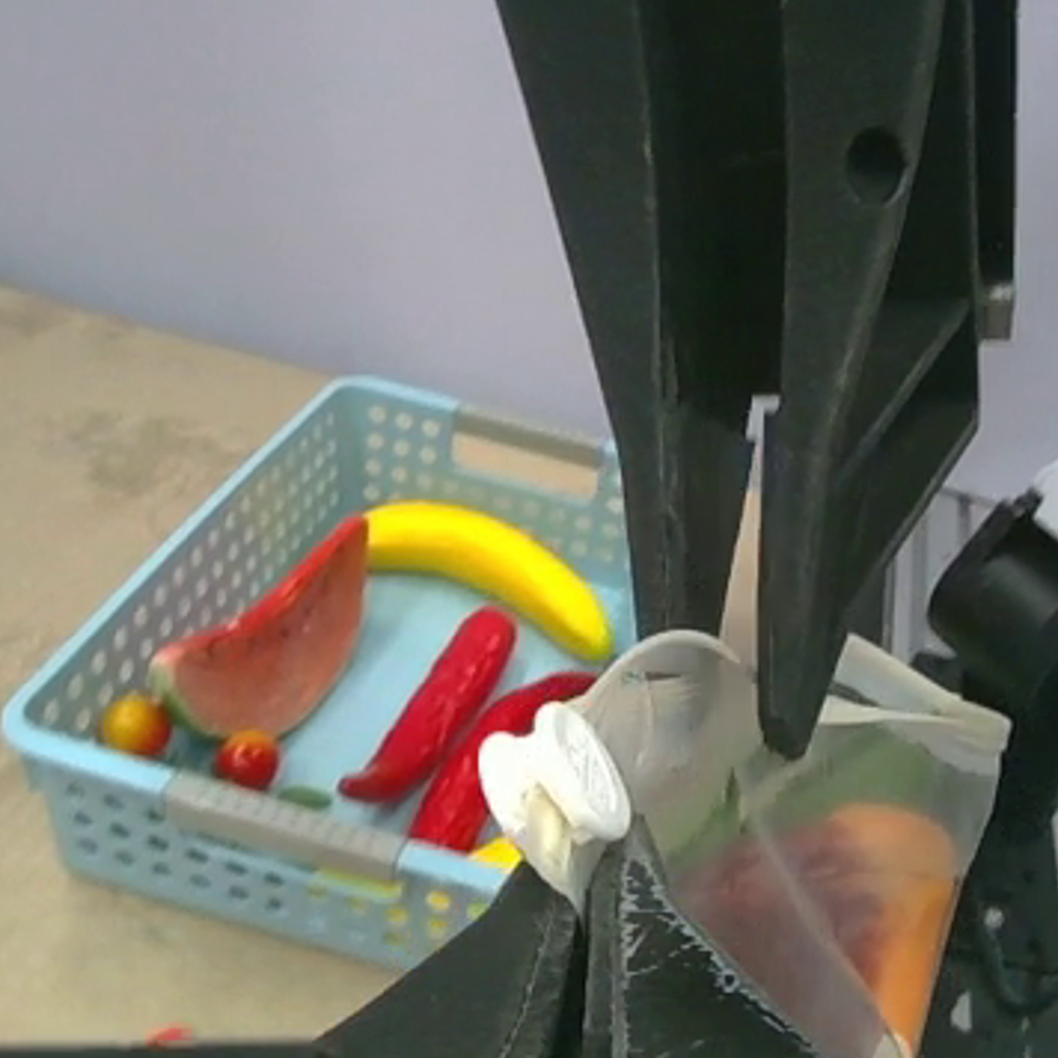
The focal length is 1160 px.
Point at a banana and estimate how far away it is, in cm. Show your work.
Position in the image: (438, 539)
Opposite edges: (367, 515), (605, 616)
Size in the image = √((605 - 367)² + (616 - 515)²) = 259 px
Real size ≈ 13.6 cm
Distance from the camera = focal length · real size / size in the image = 1160 · 13.6 / 259 = 60.9 cm
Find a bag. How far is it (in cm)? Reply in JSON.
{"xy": [812, 866], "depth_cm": 17.9}
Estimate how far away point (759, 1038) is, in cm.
8.1
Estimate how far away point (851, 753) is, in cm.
18.7
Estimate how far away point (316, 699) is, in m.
0.517
